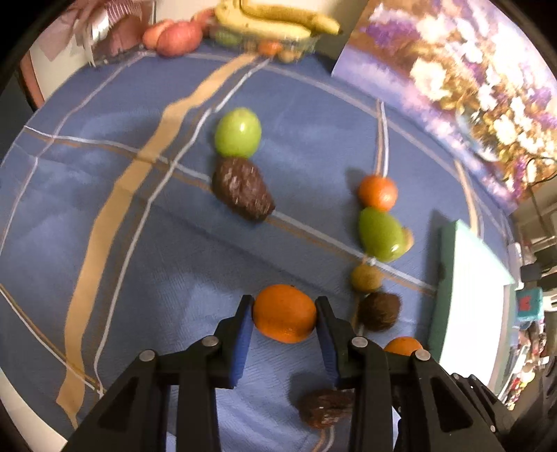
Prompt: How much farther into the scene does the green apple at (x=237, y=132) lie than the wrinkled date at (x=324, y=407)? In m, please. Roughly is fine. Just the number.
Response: 0.03

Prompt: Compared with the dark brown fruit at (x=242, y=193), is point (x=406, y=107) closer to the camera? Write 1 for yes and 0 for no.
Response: 0

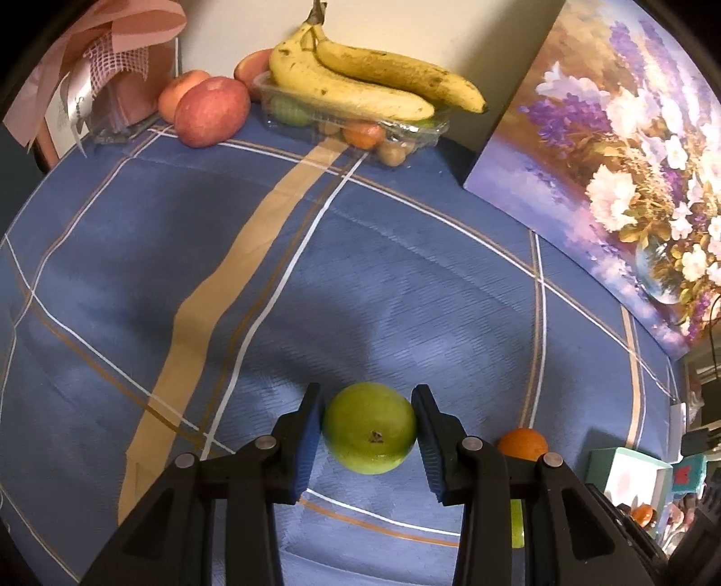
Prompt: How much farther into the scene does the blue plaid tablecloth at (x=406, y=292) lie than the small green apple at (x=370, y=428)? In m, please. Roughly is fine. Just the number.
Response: 0.10

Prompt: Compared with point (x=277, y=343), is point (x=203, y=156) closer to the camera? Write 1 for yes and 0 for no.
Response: 0

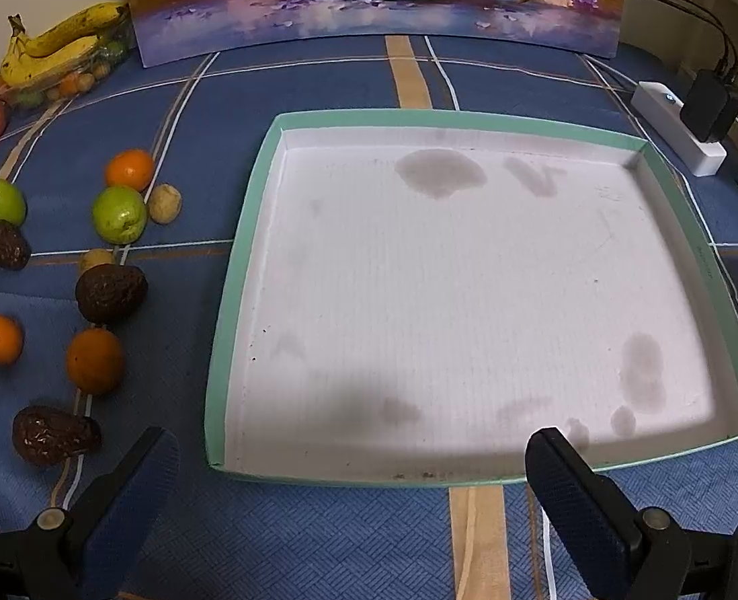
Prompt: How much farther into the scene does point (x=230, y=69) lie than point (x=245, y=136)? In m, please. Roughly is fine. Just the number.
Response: 0.07

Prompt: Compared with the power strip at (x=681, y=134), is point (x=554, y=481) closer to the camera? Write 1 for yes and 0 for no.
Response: 1

